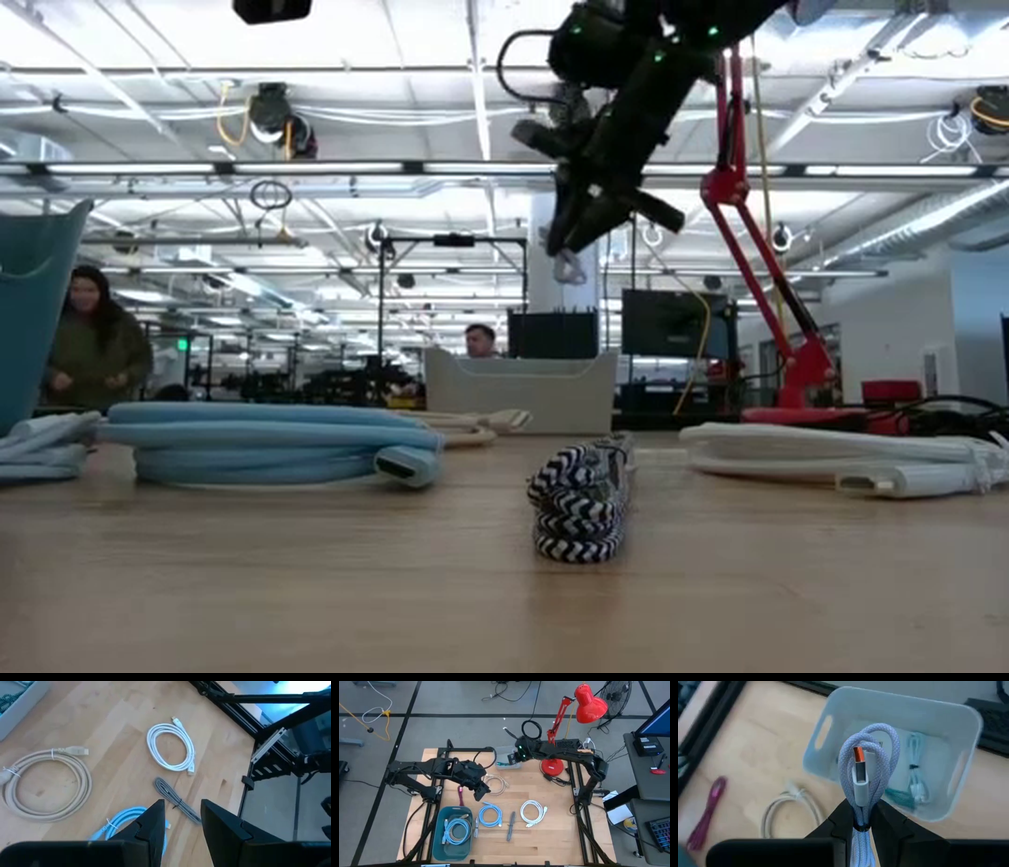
lateral move to align with the beige coil @ (44, 784) (millimetres; count right as positive)	-247
